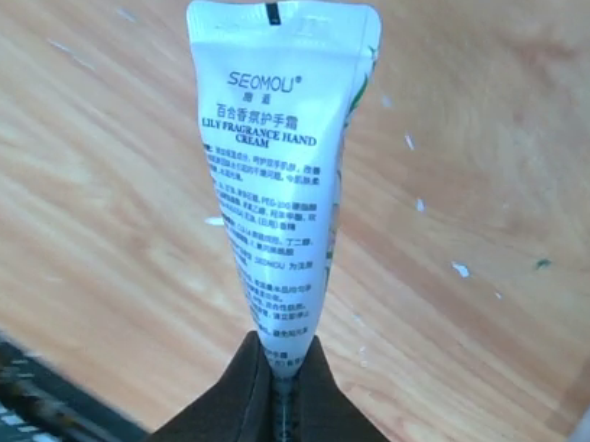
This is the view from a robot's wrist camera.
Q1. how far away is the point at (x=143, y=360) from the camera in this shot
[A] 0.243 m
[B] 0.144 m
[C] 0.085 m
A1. A

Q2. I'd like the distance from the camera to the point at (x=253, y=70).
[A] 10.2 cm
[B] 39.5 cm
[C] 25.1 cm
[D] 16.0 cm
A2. A

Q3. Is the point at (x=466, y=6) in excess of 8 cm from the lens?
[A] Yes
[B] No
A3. A

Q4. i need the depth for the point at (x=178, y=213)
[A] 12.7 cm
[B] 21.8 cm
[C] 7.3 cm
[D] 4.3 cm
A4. B

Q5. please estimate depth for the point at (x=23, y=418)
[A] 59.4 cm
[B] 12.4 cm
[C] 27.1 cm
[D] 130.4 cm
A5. C

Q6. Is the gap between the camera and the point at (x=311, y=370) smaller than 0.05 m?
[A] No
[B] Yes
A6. A

